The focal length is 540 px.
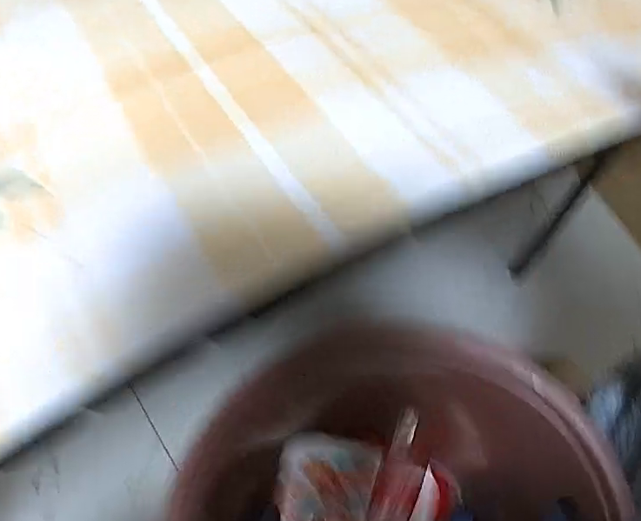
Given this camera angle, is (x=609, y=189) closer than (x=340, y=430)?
No

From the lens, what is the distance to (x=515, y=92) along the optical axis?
0.17 meters

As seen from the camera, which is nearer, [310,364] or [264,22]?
[264,22]

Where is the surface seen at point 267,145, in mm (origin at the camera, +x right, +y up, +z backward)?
(-15, 31, -142)

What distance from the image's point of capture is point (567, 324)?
709 millimetres

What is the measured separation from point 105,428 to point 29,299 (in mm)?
520

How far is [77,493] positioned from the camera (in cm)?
51.9

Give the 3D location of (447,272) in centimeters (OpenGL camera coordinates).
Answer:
(17.5, -1.5, -72.9)

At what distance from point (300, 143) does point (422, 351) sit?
18.0cm

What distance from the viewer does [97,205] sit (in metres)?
0.13

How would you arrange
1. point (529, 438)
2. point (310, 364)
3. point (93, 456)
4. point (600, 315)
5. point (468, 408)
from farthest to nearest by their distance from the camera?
1. point (600, 315)
2. point (93, 456)
3. point (468, 408)
4. point (529, 438)
5. point (310, 364)

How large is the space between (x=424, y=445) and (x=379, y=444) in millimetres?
43

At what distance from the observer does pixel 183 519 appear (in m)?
0.22

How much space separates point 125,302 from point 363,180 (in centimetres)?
6.7

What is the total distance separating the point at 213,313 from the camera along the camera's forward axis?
11.5cm

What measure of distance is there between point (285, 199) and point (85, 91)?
0.250 ft

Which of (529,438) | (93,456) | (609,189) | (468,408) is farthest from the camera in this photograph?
(609,189)

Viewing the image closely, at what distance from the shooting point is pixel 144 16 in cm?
17.2

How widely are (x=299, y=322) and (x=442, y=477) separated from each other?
1.012 feet

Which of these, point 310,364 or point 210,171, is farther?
point 310,364

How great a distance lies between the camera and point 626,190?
787 millimetres

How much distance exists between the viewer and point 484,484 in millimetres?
393

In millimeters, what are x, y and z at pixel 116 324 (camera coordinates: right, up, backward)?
(-45, -12, -110)
